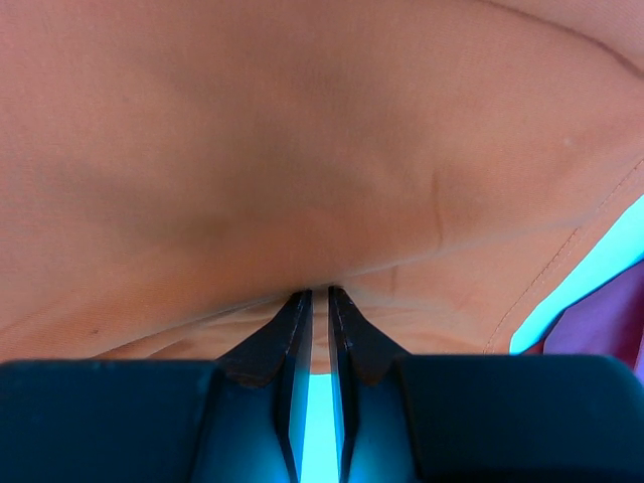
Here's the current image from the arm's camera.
Query: Guess how far point (x=439, y=329) is from the lens. (Unit: cm) Roughly is fine.
Result: Point (x=439, y=329) sits about 19 centimetres away.
Query: From the camera's point of view, is point (x=472, y=31) more than 6.8 centimetres away? Yes or no?
Result: Yes
Query: Find the distance between point (x=607, y=295) and the camera. (Unit: cm) Roughly is fine.
Result: Looks like 21 centimetres.
Query: What's the distance to point (x=186, y=26) from the camera position, in cm? Roughly is fine.
Result: Around 9 centimetres.
Query: Given point (x=244, y=276) and point (x=614, y=236), return the one farther from the camera.
Result: Point (x=614, y=236), it's more distant.
